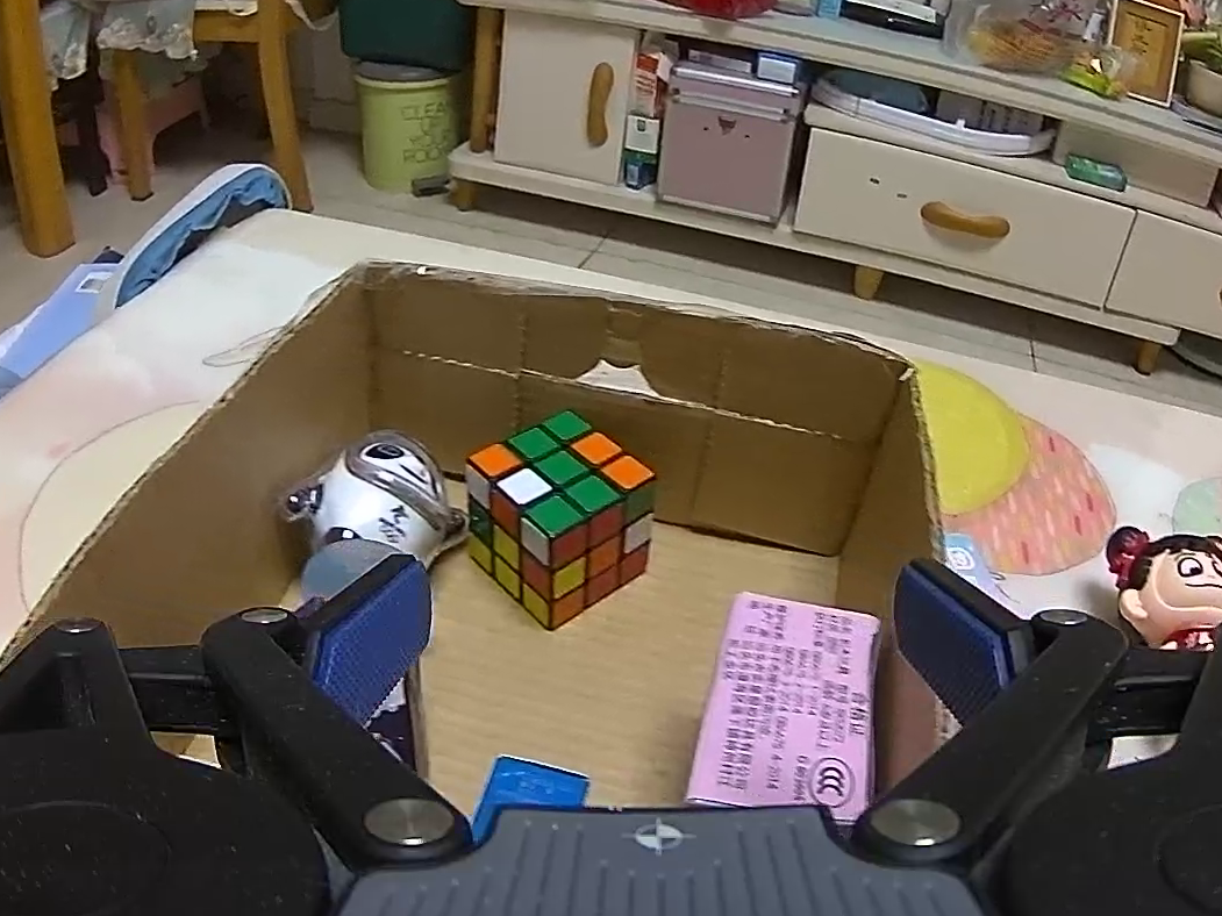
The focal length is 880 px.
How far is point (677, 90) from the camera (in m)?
1.187
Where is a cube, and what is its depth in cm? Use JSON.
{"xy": [563, 508], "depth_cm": 26.2}
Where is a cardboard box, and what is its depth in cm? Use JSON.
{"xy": [783, 445], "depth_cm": 29.9}
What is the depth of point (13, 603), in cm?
25.4
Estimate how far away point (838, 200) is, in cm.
122.0
